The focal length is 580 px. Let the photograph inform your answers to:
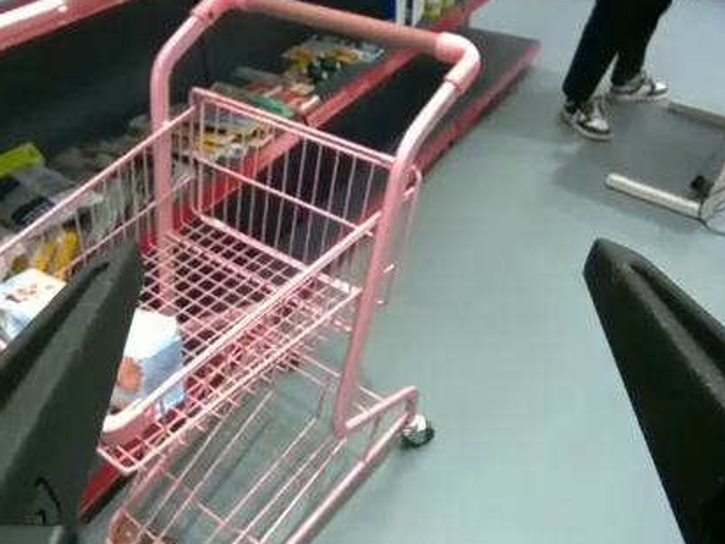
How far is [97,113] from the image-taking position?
116.3 centimetres

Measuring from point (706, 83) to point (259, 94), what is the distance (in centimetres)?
225.7

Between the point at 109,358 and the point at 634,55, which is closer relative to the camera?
the point at 109,358

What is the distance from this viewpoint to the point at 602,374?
150.2 cm

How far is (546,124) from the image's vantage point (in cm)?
228.6

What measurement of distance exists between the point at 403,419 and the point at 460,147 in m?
1.232

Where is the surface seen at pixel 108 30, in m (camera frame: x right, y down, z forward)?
(-0.514, -0.486, 1.121)

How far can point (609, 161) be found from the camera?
7.096ft

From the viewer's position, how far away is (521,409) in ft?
4.598

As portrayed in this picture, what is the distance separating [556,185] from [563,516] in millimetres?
1159

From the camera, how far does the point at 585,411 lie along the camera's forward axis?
141.8cm

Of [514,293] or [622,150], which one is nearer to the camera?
[514,293]

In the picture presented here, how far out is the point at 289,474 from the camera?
1.217 metres

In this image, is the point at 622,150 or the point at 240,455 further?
the point at 622,150

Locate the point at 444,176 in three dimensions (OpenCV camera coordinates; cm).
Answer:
(27.3, -32.2, 200.1)

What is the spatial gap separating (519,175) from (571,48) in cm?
109.1

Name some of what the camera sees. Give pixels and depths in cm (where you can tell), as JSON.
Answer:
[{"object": "pack", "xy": [146, 360], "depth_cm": 56.7}, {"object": "cart", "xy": [282, 264]}]

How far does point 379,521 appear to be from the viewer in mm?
1174
